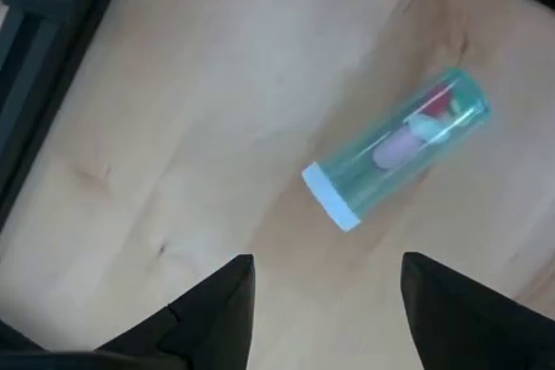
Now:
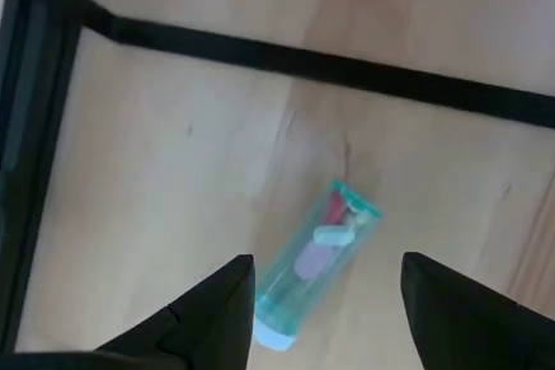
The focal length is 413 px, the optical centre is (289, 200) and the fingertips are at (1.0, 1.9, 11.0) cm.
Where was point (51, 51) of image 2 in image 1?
out of view
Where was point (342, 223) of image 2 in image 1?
[439, 117]
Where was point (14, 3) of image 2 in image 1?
out of view
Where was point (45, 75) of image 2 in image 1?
out of view
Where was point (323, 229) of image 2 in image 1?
[421, 118]
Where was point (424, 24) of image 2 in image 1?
out of view
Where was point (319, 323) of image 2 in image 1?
[380, 218]
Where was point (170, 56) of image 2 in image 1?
out of view
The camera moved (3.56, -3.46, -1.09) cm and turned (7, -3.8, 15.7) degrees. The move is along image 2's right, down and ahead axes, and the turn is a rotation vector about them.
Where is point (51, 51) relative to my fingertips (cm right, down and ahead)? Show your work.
Match in image 1: out of view, so can't triangulate
Depth ≈ 16.9 cm
Right of the camera ≈ -9.9 cm
Down from the camera ≈ -6.2 cm
From the fingertips = (right, down, depth) - fingertips = (-9.9, -6.2, 16.9) - (1.0, 1.9, 11.0) = (-10.9, -8.1, 5.9) cm
Is that point where the fingertips would close? no
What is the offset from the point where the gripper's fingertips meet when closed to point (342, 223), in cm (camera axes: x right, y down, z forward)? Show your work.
Match in image 1: (439, 117)
Lens distortion: small
With the camera's turn undone = (439, 117) rotated by (-7, 3.8, -15.7) degrees = (445, 125)
Disparity in x = 445 - 342 = 103 px
Pixels from centre = 445 - 289 = 156 px
Depth = (focal length × move right - pixels from centre × move ahead) / disparity = (413 × 3.56 - 156 × (-1.09)) / 103 = (1470.28 - (-170.04)) / 103 = 1640.32 / 103 = 15.9 cm
Right of the camera = (x - centre x) × depth / focal length = (342 - 289) × 15.9 / 413 = 2.0 cm
Down from the camera = (y - centre y) × depth / focal length = (223 - 200) × 15.9 / 413 = 0.9 cm
From the fingertips = (right, down, depth) - fingertips = (2.0, 0.9, 15.9) - (1.0, 1.9, 11.0) = (1.0, -1.0, 4.9) cm
Is that point where the fingertips would close? no
